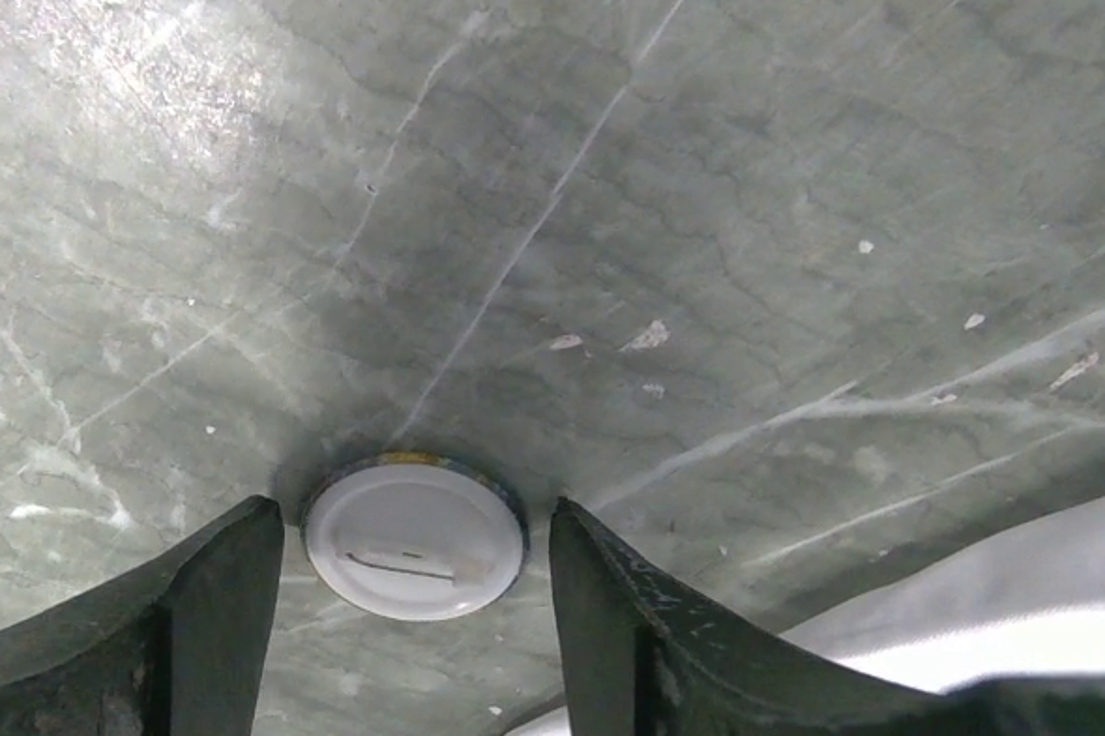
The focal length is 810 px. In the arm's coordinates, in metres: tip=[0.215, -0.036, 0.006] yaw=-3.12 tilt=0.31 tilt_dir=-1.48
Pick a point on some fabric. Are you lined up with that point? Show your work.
Fabric: pixel (1094, 590)
Going straight down, the gripper lands at: (412, 511)
Gap right in the image ≈ 0.099 m
Gap up in the image ≈ 0.014 m (measured parallel to the ground, though from here the point appears below the landing spot)
Image right, in the arm's axes = (cos(yaw), sin(yaw)) = (cos(-3.12), sin(-3.12)) = (-1.000, -0.022)
Image up, in the arm's axes = (-sin(yaw), cos(yaw)) = (0.022, -1.000)
Move = gap right × image right + gap up × image up = 0.099 × (-1.000, -0.022) + 0.014 × (0.022, -1.000) = (-0.099, -0.016) m
Target = tip + move = (0.215, -0.036) + (-0.099, -0.016) = (0.116, -0.052) m
Length of the move = √((-0.099)² + (-0.016)²) = 0.100 m
Lined up (within 0.02 m)? 0.100 ≥ 0.02, so no
